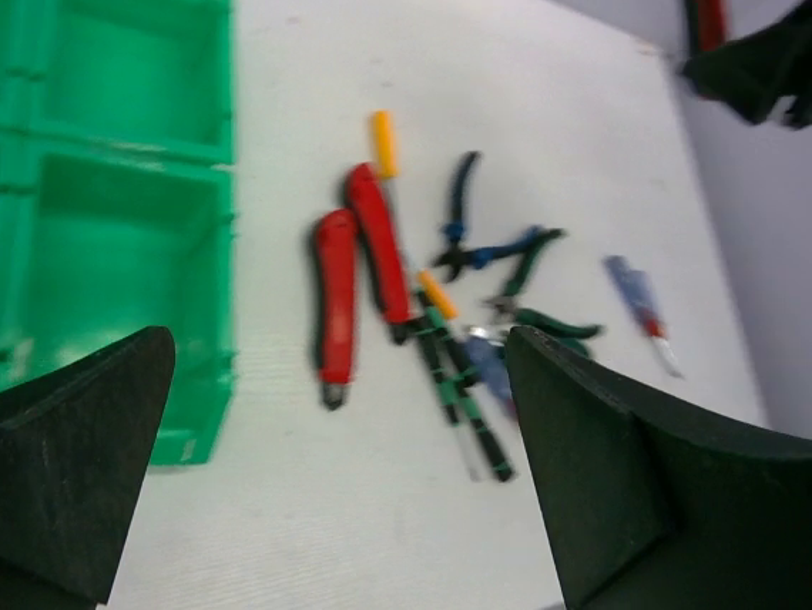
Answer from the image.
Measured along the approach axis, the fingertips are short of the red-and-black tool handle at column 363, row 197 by 27cm.
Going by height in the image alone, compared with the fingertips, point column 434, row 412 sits lower.
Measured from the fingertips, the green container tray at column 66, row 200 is 28cm away.
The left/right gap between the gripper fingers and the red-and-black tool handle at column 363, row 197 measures 1cm to the right.
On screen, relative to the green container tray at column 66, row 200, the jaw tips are lower.
